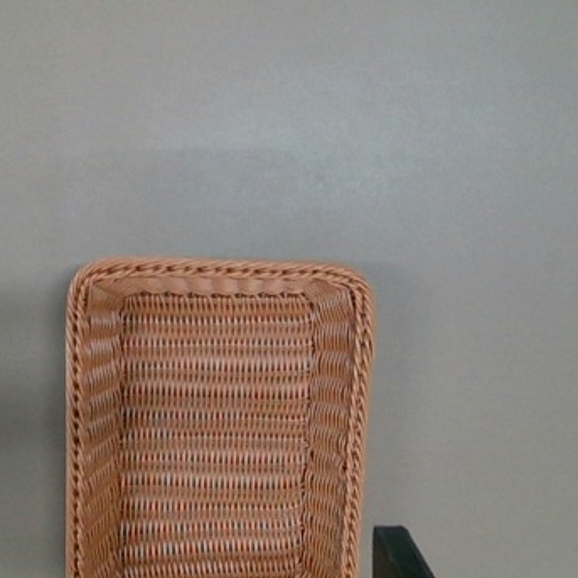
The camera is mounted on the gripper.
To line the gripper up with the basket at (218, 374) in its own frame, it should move 1 centimeter right and 5 centimeters down.
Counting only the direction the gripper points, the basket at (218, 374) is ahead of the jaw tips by 41 centimeters.
